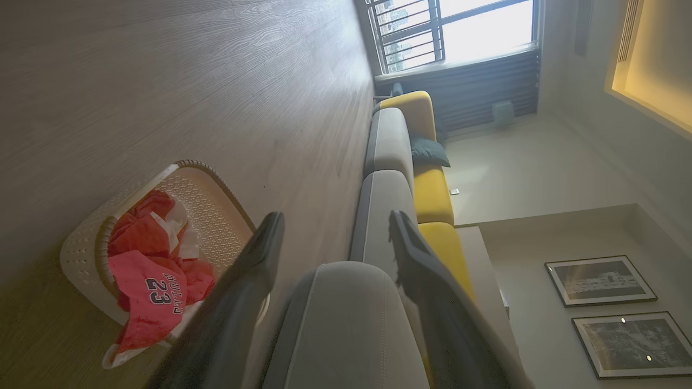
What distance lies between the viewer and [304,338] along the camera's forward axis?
2.185 feet

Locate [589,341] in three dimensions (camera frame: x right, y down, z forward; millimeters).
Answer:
(1563, 981, 1573)

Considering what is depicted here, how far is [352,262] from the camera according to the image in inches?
32.82

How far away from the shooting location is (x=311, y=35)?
4.972 feet

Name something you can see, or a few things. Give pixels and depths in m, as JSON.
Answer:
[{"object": "sofa", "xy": [390, 145], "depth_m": 2.213}, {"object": "seat", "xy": [352, 324], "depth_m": 0.661}]

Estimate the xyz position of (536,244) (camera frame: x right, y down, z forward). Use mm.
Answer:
(1671, 502, 2226)

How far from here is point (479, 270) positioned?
204.1cm

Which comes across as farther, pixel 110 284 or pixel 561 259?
pixel 561 259

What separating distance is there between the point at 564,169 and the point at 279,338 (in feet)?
9.872

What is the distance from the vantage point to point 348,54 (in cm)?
234.9

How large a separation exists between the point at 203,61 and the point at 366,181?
54.32 inches

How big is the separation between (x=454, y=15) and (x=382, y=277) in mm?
3948

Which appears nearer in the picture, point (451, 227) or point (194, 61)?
point (194, 61)

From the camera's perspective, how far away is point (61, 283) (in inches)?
13.66

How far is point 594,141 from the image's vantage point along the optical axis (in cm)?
264.5

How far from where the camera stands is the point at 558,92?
312.1 centimetres

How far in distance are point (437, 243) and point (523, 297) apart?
0.748 meters

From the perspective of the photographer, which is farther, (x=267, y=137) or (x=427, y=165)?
(x=427, y=165)
